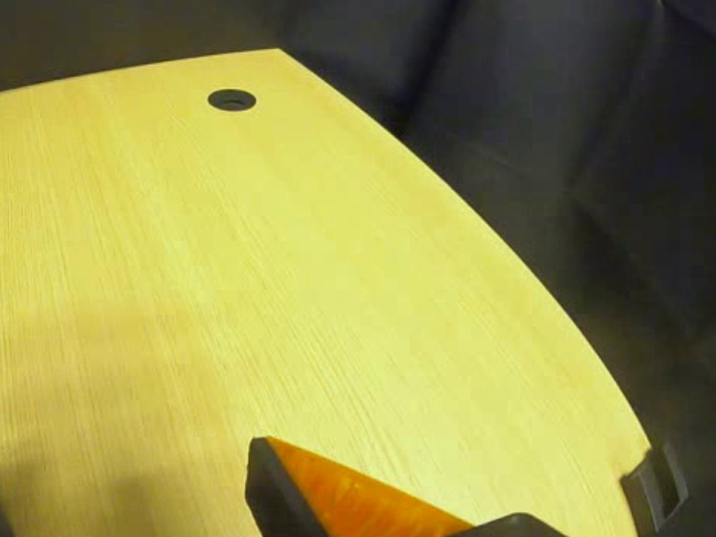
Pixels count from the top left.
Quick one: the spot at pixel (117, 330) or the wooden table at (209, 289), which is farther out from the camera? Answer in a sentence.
The wooden table at (209, 289) is deeper.
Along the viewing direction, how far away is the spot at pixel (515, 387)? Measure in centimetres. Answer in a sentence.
I'd estimate 33.7 cm.
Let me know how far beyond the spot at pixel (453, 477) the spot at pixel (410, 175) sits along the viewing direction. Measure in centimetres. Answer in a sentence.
The spot at pixel (410, 175) sits 19.8 cm further back.
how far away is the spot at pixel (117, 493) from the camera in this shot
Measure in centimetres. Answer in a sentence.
That's 21.6 cm.
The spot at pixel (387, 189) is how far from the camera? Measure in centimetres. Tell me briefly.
Looks like 45.5 cm.
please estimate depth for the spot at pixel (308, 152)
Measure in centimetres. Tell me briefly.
Maybe 47.2 cm.
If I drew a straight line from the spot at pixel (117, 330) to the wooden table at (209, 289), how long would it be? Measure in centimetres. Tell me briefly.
~7.3 cm
